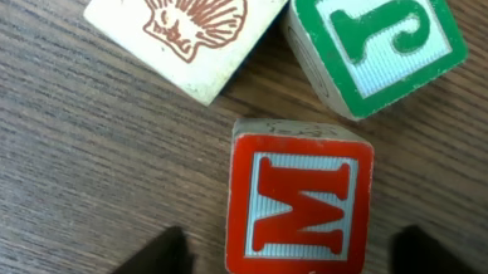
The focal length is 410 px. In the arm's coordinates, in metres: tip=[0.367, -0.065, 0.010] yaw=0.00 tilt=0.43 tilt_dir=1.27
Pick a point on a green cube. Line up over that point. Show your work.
Green cube: at (374, 35)
Where the gripper would land: (294, 247)
Error right in the image: about 0.015 m
Error up in the image: about 0.048 m
Image right, in the arm's axes = (cos(yaw), sin(yaw)) = (cos(0.00), sin(0.00)) = (1.000, 0.000)
Image up, in the arm's axes = (-sin(yaw), cos(yaw)) = (0.000, 1.000)
Move = error right * image right + error up * image up = 0.015 * (1.000, 0.000) + 0.048 * (0.000, 1.000) = (0.015, 0.048) m
Target = tip + move = (0.367, -0.065) + (0.015, 0.048) = (0.382, -0.017) m
Length of the move = sqrt(0.015^2 + 0.048^2) = 0.050 m
Already lined up (within 0.02 m)? 0.050 >= 0.02, so no
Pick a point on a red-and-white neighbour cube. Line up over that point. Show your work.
Red-and-white neighbour cube: at (301, 170)
Where the gripper would land: (294, 247)
Error right in the image: about 0.000 m
Error up in the image: about 0.020 m
Image right, in the arm's axes = (cos(yaw), sin(yaw)) = (cos(0.00), sin(0.00)) = (1.000, 0.000)
Image up, in the arm's axes = (-sin(yaw), cos(yaw)) = (0.000, 1.000)
Move = error right * image right + error up * image up = 0.000 * (1.000, 0.000) + 0.020 * (0.000, 1.000) = (0.000, 0.020) m
Target = tip + move = (0.367, -0.065) + (0.000, 0.020) = (0.367, -0.045) m
Length of the move = sqrt(0.000^2 + 0.020^2) = 0.02000 m
Already lined up (within 0.02 m)? 0.02000 >= 0.02, so no
